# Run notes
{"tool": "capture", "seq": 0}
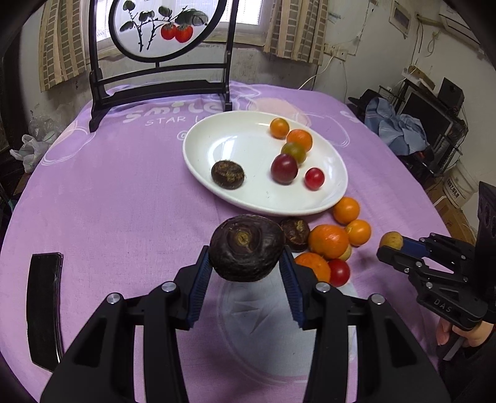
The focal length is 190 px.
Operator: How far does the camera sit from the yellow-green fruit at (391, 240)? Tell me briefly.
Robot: From the viewpoint of this photo, the yellow-green fruit at (391, 240) is 14.8 cm away.
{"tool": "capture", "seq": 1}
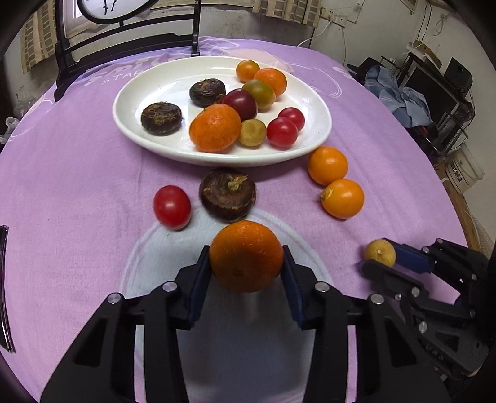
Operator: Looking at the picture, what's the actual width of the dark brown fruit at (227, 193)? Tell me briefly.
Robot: The real width of the dark brown fruit at (227, 193) is roughly 4.0 cm.
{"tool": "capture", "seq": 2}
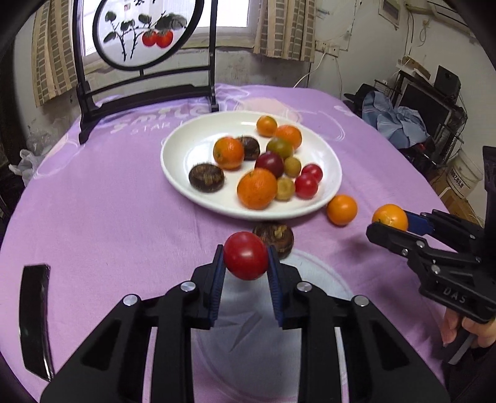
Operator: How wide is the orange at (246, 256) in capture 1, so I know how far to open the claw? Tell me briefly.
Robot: To grasp the orange at (246, 256) in capture 1, the gripper must open about 4.2 cm.
